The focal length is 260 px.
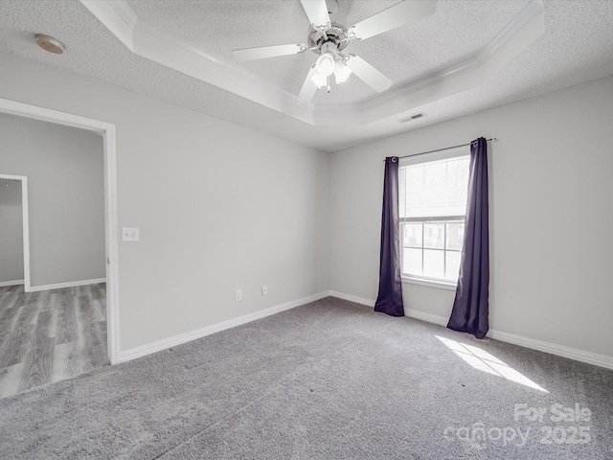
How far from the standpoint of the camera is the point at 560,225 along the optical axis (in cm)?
238

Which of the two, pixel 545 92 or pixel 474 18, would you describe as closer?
pixel 474 18

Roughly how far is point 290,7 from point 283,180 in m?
2.14

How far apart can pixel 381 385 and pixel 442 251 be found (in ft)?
6.29

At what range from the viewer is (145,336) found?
8.02ft

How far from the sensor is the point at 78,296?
4277mm

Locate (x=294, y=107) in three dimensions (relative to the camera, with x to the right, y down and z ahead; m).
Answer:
(-0.14, -1.39, 2.91)

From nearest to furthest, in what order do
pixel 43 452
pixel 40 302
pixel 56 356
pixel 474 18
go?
pixel 43 452, pixel 474 18, pixel 56 356, pixel 40 302

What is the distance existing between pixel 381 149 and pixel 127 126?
306 cm

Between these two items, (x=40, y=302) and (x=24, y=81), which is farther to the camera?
(x=40, y=302)

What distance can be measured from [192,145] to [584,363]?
425cm

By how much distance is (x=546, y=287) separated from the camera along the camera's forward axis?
2461mm

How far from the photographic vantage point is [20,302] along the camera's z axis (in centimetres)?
390

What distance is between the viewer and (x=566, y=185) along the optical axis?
2.35 metres

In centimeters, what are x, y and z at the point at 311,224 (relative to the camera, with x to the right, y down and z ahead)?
(9, -9, 413)

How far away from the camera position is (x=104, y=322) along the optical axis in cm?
323

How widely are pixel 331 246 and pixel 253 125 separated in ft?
7.51

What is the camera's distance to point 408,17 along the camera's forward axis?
4.33ft

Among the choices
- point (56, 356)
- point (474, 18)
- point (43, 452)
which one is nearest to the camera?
point (43, 452)

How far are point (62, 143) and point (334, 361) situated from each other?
615 cm

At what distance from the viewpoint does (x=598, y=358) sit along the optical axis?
2209mm

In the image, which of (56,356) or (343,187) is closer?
(56,356)

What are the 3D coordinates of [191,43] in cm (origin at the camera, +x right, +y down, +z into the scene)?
(-92, -148, 202)
